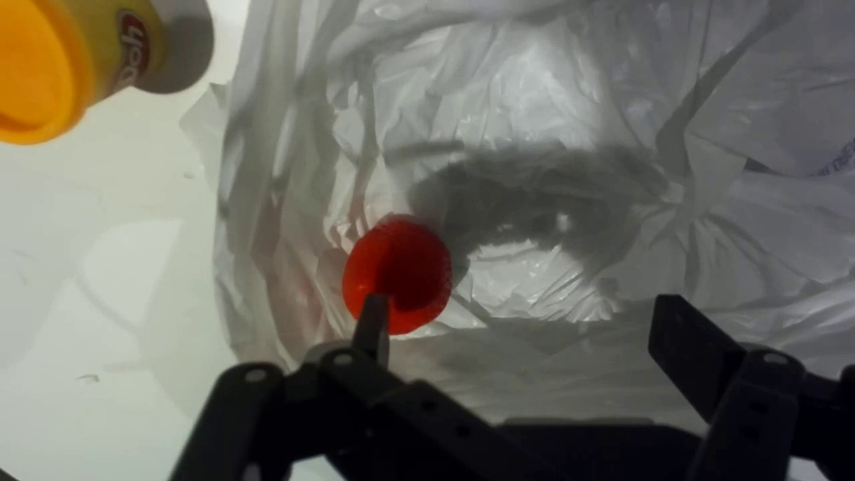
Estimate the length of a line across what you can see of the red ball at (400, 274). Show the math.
True size ≈ 4.1 cm
Opposite edges: (350, 253), (449, 295)
Size in pixels = √((449 − 350)² + (295 − 253)²) = 108 px
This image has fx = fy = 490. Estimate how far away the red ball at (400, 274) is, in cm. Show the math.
Depth = focal length × true size ÷ size in pixels = 490 × 4.1 ÷ 108 = 18.6 cm
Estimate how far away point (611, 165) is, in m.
0.18
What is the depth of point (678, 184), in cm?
17.8
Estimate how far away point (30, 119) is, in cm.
14.5
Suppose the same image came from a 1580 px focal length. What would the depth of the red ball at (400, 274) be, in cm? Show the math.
Depth = focal length × true size ÷ size in pixels = 1580 × 4.1 ÷ 108 = 60.0 cm
